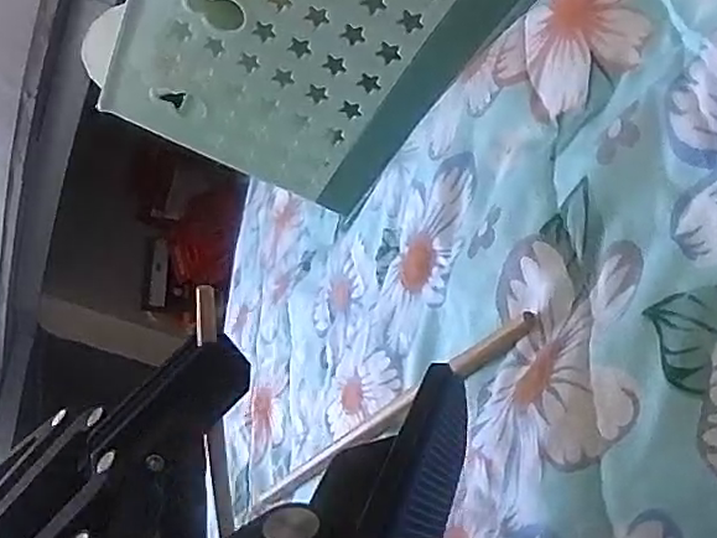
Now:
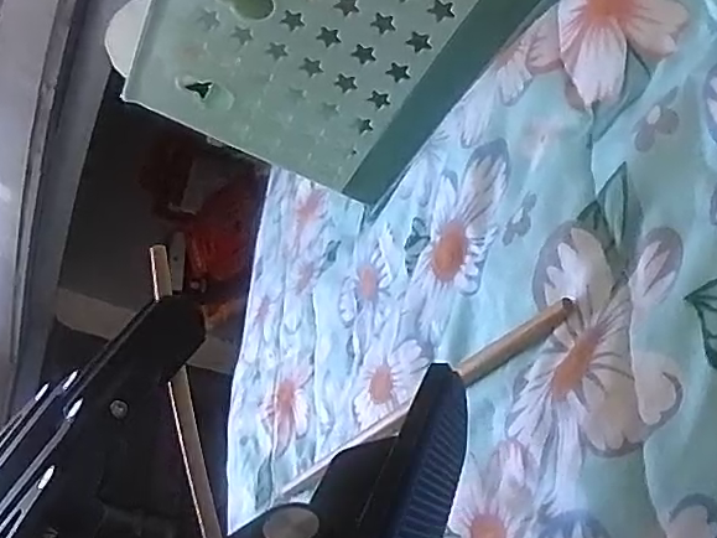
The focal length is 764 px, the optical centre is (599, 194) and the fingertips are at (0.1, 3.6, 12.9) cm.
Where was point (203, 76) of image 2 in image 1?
[177, 86]
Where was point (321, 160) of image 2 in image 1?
[295, 170]
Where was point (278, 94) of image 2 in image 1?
[250, 105]
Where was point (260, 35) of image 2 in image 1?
[233, 46]
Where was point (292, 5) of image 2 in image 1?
[263, 16]
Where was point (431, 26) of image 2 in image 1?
[401, 37]
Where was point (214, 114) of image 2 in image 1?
[189, 125]
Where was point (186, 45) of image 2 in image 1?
[160, 56]
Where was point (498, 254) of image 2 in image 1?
[463, 267]
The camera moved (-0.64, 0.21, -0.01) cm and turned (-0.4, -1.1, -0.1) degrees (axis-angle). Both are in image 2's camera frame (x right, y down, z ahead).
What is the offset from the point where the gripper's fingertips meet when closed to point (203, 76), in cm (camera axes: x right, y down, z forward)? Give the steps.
Match in image 1: (177, 86)
Lens distortion: too large to triangulate
Estimated depth ≈ 30.0 cm
Right of the camera ≈ -17.3 cm
Down from the camera ≈ -5.2 cm
Offset = (right, down, depth) - fingertips = (-17.3, -5.2, 30.0) - (0.1, 3.6, 12.9) = (-17.4, -8.8, 17.1) cm
If I closed now, would that point be between the fingertips? no
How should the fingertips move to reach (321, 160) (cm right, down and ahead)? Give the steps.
Match in image 1: (295, 170)
Lens distortion: too large to triangulate
Estimated depth ≈ 34.6 cm
Right of the camera ≈ -13.2 cm
Down from the camera ≈ -1.6 cm
Offset = (right, down, depth) - fingertips = (-13.2, -1.6, 34.6) - (0.1, 3.6, 12.9) = (-13.3, -5.2, 21.7) cm
If I closed now, would that point be between the fingertips? no
